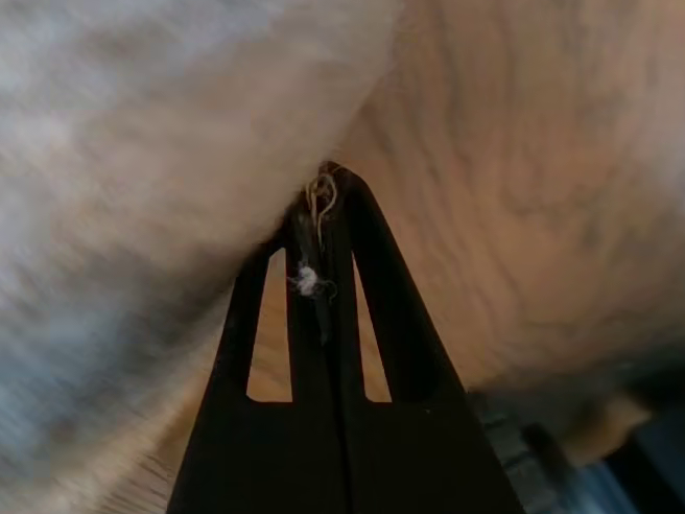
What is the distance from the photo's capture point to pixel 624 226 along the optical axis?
27.7 cm

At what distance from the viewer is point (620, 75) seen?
0.625 ft

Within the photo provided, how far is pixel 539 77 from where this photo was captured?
178mm

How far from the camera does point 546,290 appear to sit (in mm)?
295

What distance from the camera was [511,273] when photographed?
10.48 inches

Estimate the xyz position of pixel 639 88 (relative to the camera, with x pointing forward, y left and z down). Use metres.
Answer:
(0.201, -0.082, -0.048)

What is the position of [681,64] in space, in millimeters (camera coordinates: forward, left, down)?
(206, -96, -56)

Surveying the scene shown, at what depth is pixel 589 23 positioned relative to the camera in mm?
169

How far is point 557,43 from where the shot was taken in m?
0.17

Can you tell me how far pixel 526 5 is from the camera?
0.512 feet

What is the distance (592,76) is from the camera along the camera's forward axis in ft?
0.61

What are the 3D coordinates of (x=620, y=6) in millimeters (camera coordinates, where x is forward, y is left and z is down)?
(171, -67, -61)
